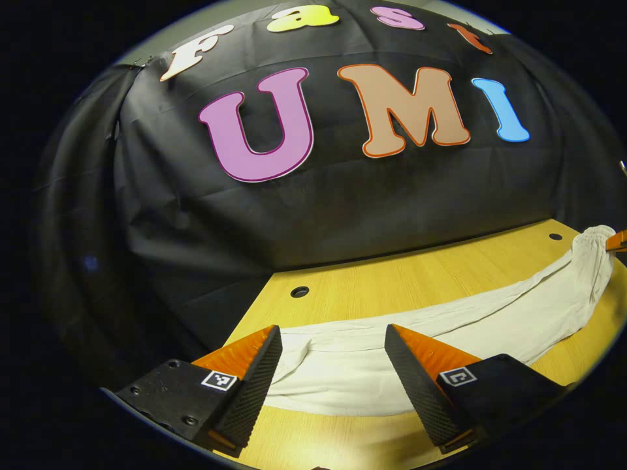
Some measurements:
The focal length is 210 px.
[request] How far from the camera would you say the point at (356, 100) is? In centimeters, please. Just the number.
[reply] 38.4
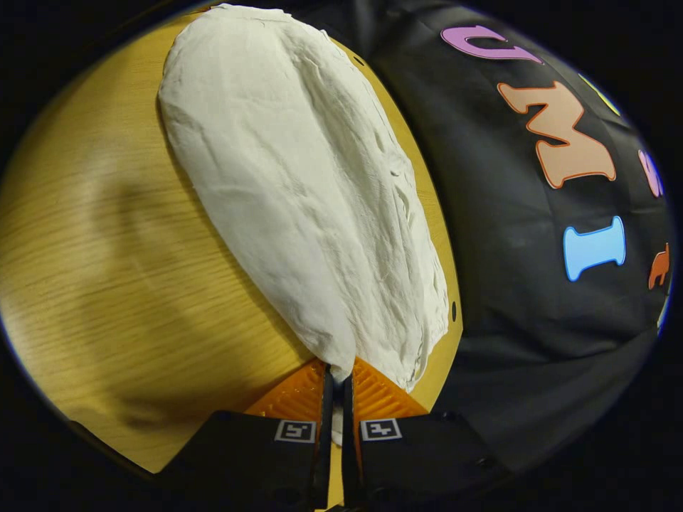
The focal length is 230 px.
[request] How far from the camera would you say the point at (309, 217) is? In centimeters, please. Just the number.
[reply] 14.4
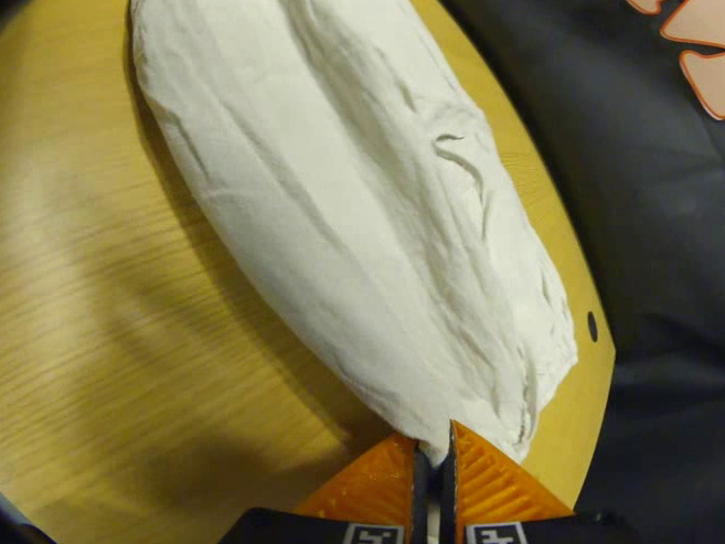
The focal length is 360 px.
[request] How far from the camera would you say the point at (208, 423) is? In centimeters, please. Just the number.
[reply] 10.8
